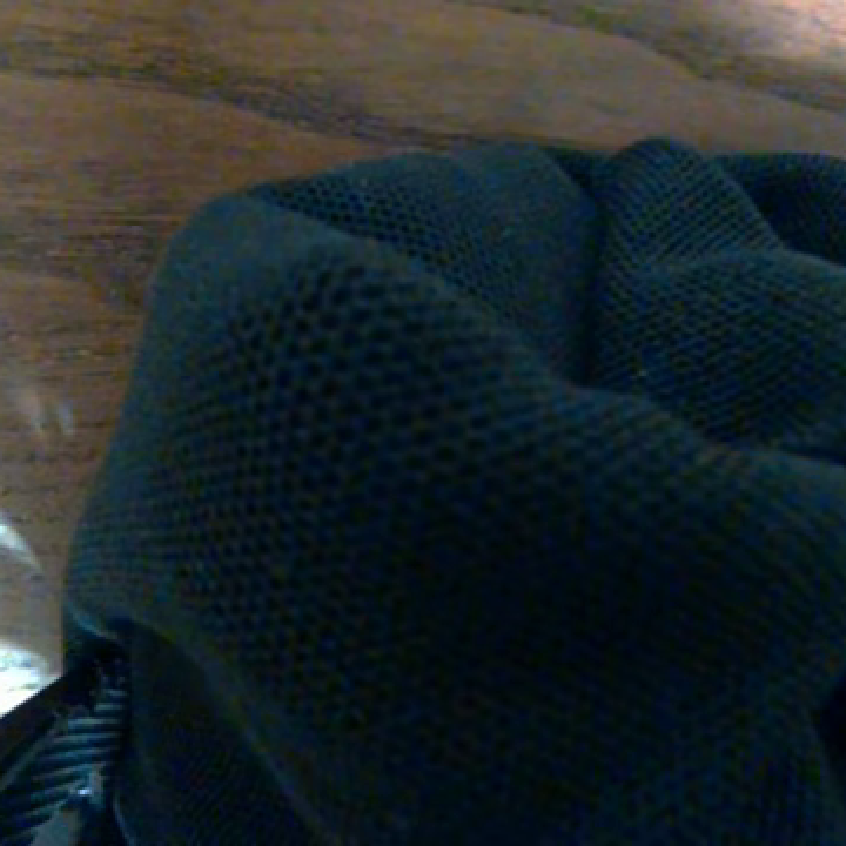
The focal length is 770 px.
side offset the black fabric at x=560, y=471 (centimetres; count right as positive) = 1.4
